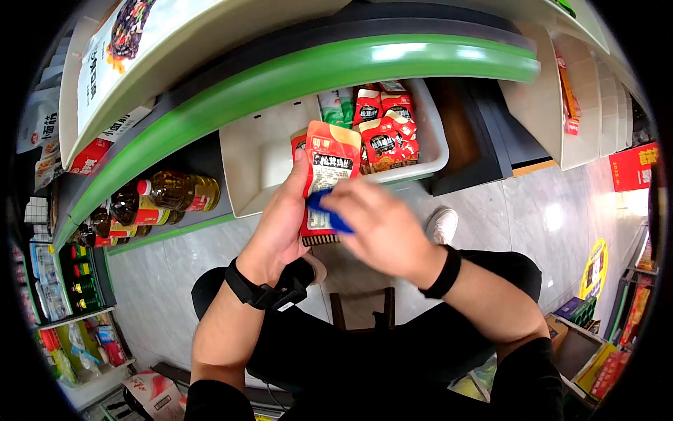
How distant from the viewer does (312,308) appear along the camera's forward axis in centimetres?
70.0

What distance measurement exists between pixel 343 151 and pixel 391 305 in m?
0.522

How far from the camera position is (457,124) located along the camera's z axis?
43.8 centimetres

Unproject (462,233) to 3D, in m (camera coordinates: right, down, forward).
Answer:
(0.449, 0.081, 0.672)

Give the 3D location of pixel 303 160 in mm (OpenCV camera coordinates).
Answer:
(-34, -53, 226)

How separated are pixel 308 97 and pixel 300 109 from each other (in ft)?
0.113

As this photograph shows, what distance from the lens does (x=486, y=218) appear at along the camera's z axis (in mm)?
662

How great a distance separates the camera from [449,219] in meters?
0.635

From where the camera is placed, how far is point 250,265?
0.722 ft

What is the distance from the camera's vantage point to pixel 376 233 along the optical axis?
20.2cm

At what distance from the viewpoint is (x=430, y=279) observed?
0.213 metres

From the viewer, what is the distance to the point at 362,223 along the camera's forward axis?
0.205 metres

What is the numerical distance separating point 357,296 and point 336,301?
87mm

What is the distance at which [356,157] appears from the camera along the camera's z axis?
0.917 feet

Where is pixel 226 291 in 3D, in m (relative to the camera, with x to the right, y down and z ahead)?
(-0.130, 0.096, 0.220)

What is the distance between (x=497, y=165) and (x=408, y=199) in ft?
1.305

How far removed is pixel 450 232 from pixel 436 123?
1.239ft
